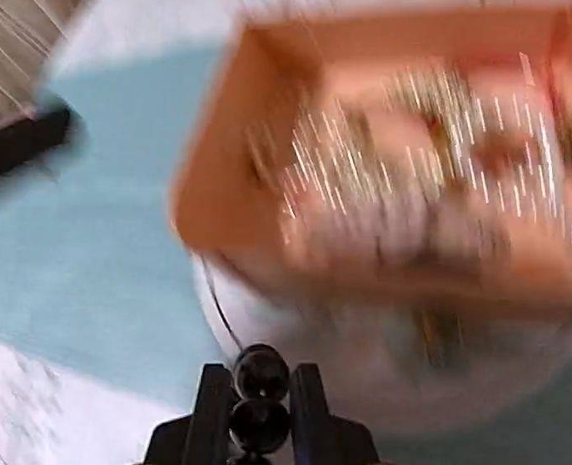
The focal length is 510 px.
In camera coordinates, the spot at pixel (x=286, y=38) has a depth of 25 cm.
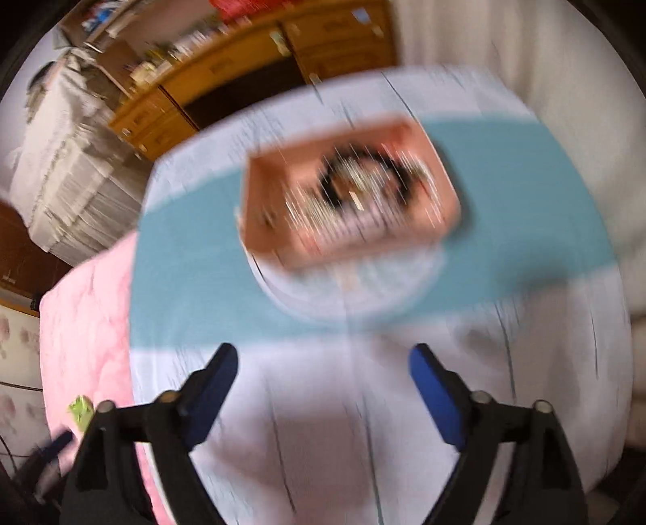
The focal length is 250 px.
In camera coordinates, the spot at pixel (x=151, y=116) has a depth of 67 cm.
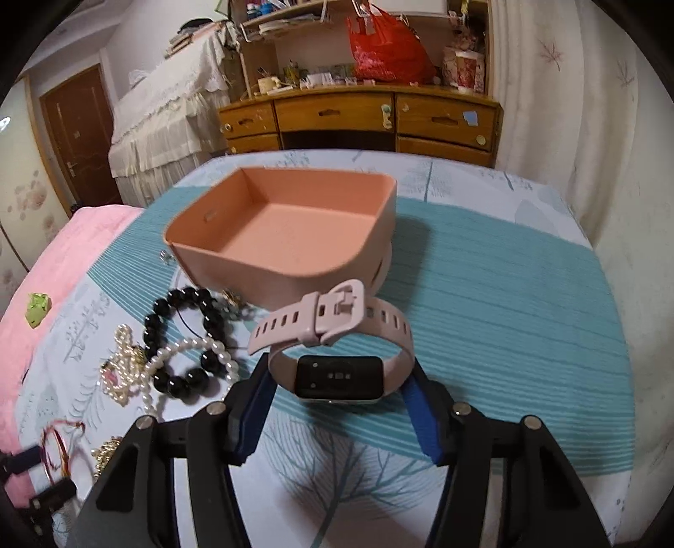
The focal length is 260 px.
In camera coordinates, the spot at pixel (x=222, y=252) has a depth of 22 cm.
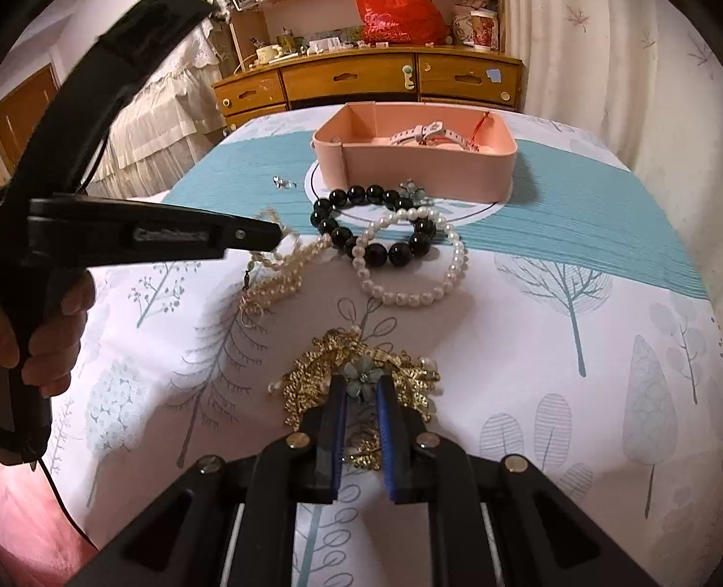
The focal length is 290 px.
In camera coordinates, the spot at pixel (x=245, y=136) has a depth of 41 cm.
